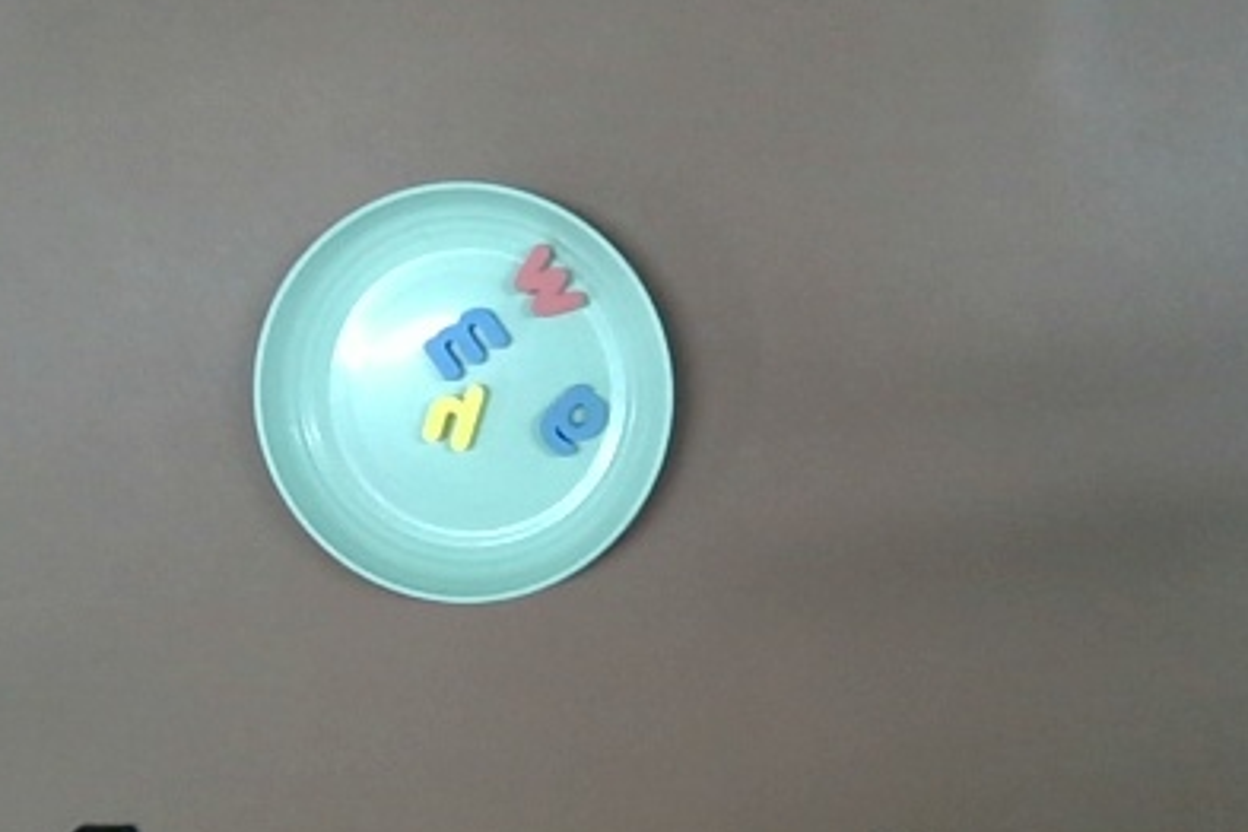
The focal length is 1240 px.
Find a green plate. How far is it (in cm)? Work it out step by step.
Position in the image: (465, 373)
Opposite edges: (255, 393), (671, 393)
Span in the image = 671 − 255 = 416 px
Physical span ≈ 20.0 cm
Depth = focal length × physical span / span in the image = 1240 × 20.0 / 416 = 59.6 cm
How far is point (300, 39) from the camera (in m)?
0.600
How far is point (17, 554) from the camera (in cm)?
62.9
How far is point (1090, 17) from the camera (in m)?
0.582
